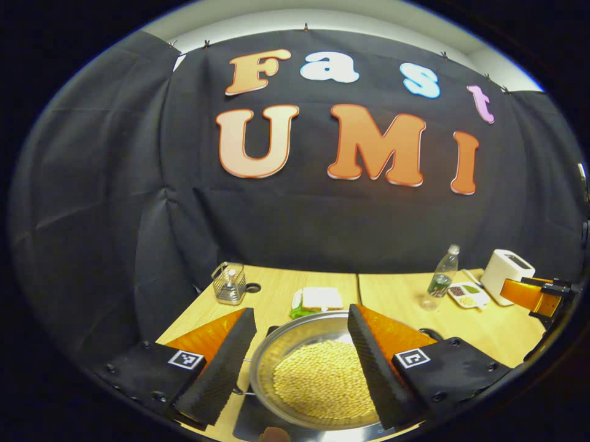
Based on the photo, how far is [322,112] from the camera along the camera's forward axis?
57.8 cm

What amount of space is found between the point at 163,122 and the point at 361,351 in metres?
0.953

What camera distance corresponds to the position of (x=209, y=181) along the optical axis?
72.9cm

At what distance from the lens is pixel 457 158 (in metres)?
0.509

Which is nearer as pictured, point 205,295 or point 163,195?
point 205,295

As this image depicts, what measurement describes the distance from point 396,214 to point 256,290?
0.548 metres

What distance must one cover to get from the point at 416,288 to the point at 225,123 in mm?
983

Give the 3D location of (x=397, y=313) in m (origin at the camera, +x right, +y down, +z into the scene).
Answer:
(0.289, 0.295, 0.442)

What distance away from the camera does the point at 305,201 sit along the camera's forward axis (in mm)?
679

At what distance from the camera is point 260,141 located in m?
0.649

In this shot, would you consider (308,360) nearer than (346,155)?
Yes

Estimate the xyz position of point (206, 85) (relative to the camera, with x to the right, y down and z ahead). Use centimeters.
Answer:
(-39.4, -68.2, 59.9)

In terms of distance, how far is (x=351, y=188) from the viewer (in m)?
0.631

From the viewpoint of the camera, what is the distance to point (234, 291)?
1.645ft

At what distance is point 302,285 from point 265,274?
0.155m

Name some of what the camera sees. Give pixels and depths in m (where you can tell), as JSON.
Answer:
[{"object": "plated sandwich", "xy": [318, 301], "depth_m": 0.477}, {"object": "small wire basket", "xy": [228, 283]}, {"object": "pot", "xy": [316, 374]}]

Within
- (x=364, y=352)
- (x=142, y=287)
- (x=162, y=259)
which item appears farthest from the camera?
(x=162, y=259)

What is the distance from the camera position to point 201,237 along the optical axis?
785 millimetres
